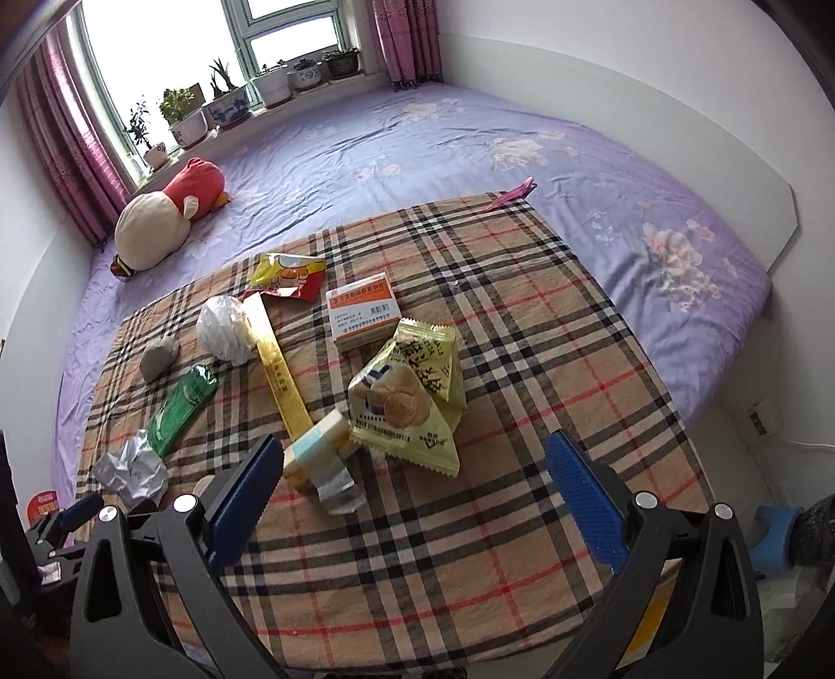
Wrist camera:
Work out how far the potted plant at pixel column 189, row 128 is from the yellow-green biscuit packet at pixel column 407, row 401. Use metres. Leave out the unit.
1.776
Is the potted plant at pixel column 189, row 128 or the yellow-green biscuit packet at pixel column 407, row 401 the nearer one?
yellow-green biscuit packet
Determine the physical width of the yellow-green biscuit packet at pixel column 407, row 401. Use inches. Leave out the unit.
2.5
